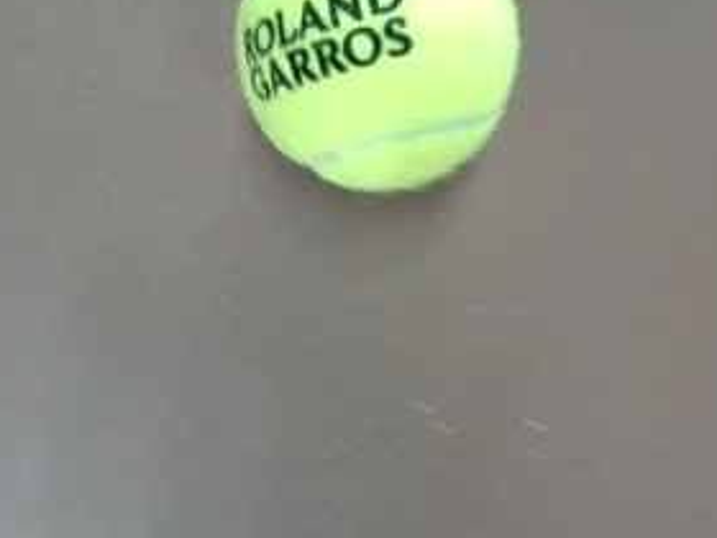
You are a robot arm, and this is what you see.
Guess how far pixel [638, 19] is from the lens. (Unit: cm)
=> Roughly 28 centimetres.
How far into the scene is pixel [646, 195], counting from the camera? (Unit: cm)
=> Its depth is about 30 centimetres.
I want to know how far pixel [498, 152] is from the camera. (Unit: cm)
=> 29 centimetres from the camera.
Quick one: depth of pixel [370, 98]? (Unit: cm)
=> Somewhere near 22 centimetres.
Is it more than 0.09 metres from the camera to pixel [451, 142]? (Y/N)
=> Y.
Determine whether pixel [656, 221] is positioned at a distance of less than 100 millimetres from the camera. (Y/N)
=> N.
